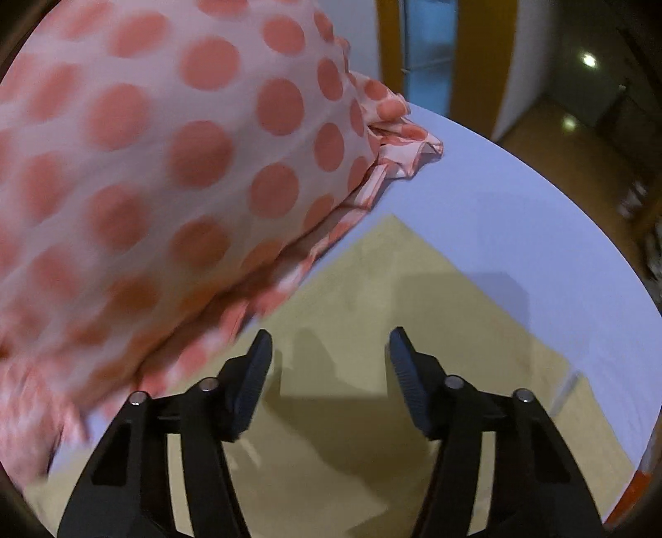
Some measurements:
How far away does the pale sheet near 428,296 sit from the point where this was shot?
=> about 5.7in
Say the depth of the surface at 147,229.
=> about 3.4in
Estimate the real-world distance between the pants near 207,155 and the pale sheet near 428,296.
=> about 5.4in
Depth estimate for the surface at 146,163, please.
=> about 2.8in
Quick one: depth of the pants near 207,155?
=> about 3.4in
